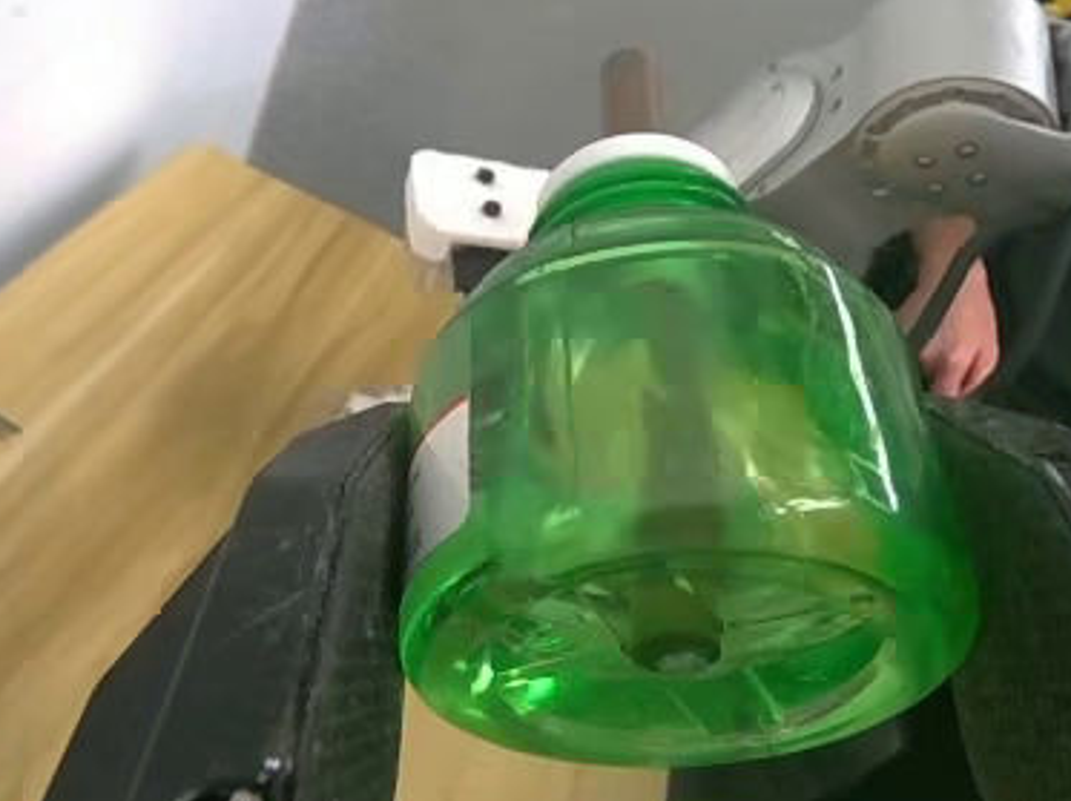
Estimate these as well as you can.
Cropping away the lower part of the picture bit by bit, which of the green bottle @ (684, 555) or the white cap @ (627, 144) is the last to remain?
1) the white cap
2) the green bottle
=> 1) the white cap
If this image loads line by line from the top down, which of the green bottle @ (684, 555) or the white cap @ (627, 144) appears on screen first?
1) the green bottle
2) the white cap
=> 2) the white cap
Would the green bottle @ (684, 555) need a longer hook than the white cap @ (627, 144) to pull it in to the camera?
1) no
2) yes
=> 1) no
